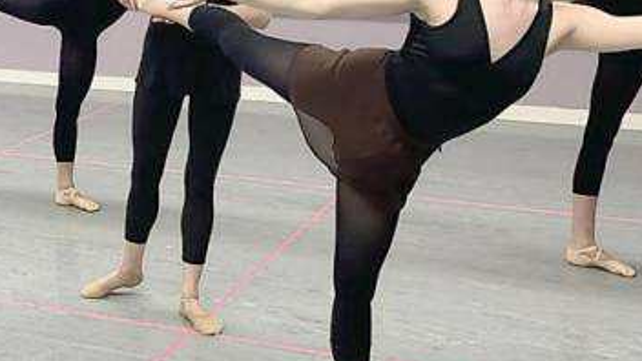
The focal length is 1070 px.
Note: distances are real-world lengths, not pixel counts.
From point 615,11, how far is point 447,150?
1799 mm

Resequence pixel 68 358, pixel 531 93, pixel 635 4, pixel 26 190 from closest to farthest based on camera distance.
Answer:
pixel 68 358
pixel 635 4
pixel 26 190
pixel 531 93

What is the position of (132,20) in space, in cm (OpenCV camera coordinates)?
(-117, -99, 648)

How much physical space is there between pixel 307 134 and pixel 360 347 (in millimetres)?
486

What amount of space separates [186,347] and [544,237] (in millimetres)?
1623

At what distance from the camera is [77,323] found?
315 centimetres

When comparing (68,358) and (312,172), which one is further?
(312,172)

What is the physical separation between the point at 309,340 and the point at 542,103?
3241 millimetres

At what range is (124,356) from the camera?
2.95 m

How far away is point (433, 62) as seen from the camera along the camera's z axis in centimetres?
210

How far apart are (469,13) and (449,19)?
4 centimetres

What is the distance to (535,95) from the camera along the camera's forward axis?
5996 mm

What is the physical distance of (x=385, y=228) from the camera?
7.56ft

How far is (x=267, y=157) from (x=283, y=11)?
9.63ft

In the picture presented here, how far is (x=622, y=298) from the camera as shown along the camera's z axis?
354cm

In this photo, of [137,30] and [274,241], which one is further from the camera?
[137,30]

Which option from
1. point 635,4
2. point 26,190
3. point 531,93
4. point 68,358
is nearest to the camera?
point 68,358

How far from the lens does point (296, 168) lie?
495cm

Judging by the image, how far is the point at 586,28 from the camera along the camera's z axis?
214 cm

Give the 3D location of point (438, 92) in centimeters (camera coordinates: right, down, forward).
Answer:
(23, -17, 212)

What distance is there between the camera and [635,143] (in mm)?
5576

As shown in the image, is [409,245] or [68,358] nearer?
[68,358]

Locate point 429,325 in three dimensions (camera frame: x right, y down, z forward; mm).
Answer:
(317, 428, 3271)
